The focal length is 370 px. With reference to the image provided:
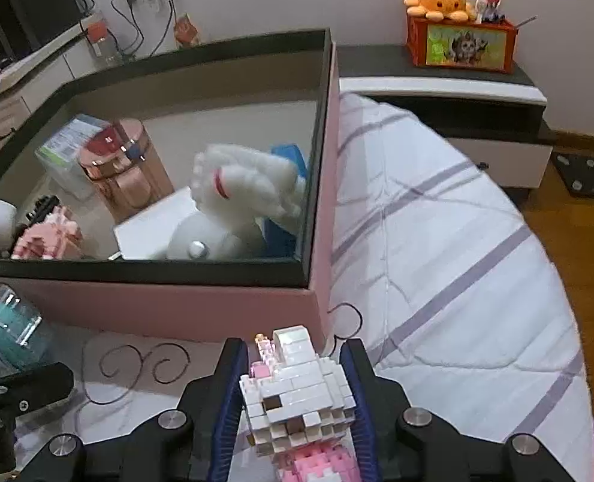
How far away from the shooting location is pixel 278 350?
0.346ft

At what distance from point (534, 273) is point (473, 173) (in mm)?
78

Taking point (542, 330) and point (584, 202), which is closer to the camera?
point (542, 330)

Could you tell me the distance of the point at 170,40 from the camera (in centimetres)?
116.7

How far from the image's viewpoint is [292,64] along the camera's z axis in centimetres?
28.1

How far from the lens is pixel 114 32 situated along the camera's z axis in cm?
112.6

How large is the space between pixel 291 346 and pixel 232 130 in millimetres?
213

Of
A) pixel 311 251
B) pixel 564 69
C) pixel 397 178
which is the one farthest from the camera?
pixel 564 69

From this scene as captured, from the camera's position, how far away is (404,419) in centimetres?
7.2

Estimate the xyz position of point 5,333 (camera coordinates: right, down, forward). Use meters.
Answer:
(-0.141, 0.043, 0.133)

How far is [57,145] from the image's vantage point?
0.831 feet

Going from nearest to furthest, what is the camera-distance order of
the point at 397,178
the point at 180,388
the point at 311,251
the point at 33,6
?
the point at 311,251
the point at 180,388
the point at 397,178
the point at 33,6

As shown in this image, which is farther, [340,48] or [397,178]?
[340,48]

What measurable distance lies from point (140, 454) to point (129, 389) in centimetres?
10.4

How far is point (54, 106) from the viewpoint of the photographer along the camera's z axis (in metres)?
0.297

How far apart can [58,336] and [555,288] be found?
0.271 meters

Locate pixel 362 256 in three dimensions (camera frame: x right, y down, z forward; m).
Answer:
(0.032, 0.008, 0.180)

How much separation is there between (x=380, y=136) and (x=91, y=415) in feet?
0.791

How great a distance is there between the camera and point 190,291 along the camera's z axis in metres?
0.127

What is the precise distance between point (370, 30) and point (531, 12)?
60.8 centimetres

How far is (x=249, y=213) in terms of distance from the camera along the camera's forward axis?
141 millimetres

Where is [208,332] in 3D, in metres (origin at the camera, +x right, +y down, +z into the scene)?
(-0.038, 0.039, 0.152)
